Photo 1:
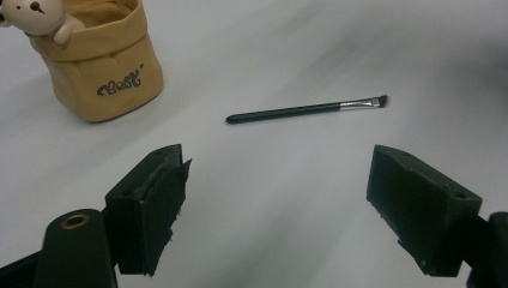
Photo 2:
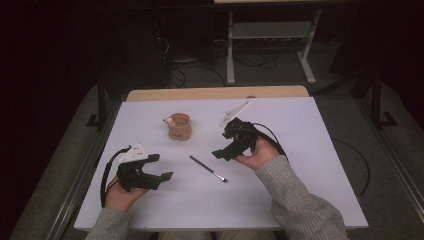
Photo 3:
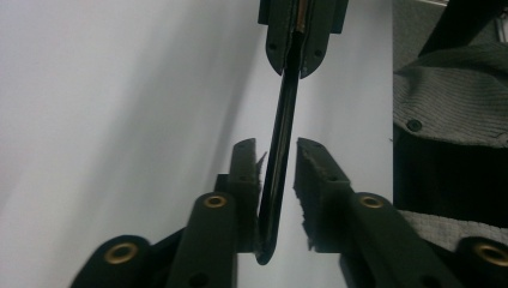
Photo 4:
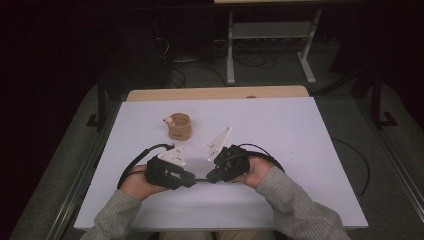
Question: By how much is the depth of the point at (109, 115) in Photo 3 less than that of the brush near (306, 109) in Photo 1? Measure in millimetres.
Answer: 34 millimetres

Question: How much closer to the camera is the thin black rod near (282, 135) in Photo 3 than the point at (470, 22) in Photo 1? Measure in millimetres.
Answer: 259 millimetres

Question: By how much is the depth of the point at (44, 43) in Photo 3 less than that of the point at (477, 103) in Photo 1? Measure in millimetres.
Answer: 39 millimetres

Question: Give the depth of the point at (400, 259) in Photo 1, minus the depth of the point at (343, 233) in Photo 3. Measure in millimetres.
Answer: 89 millimetres

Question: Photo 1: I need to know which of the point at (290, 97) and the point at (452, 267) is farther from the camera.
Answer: the point at (290, 97)

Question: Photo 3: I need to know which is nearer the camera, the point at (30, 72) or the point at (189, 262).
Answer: the point at (189, 262)

